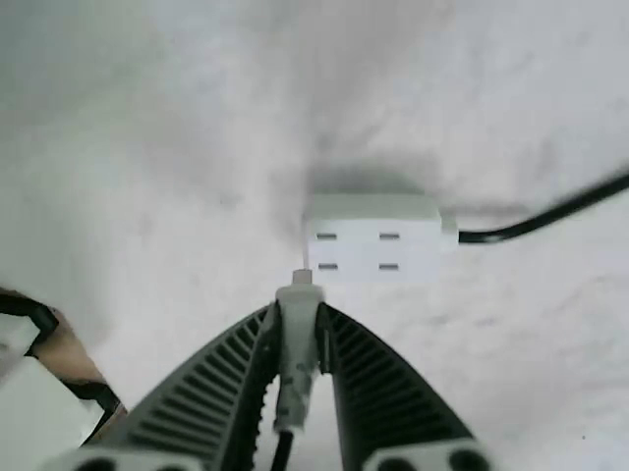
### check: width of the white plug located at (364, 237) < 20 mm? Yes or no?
no

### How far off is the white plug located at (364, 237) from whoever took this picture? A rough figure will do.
approx. 17 cm

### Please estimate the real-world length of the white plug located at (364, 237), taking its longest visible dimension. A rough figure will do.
approx. 6 cm

